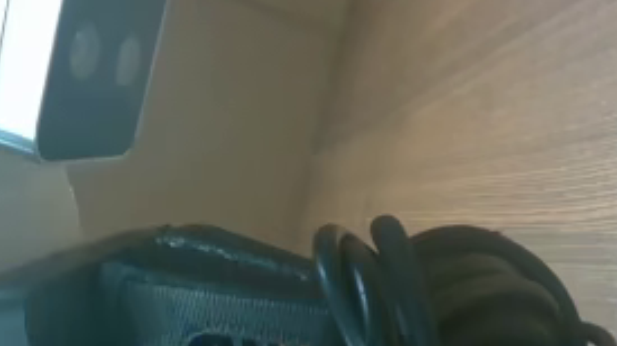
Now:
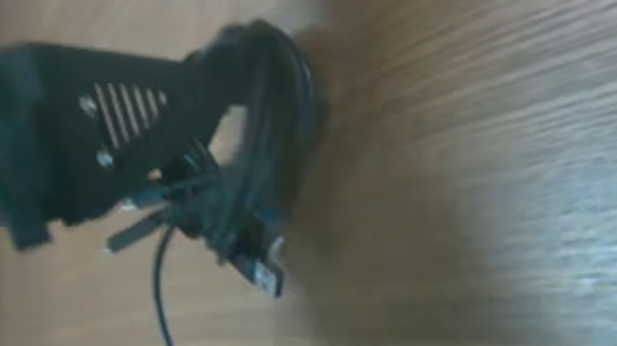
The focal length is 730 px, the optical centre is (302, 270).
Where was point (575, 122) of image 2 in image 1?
out of view
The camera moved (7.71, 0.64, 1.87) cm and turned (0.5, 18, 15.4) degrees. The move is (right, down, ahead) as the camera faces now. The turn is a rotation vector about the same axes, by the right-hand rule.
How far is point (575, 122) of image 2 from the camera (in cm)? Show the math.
Match in image 1: out of view, so can't triangulate
Depth by eye ≈ 18.3 cm
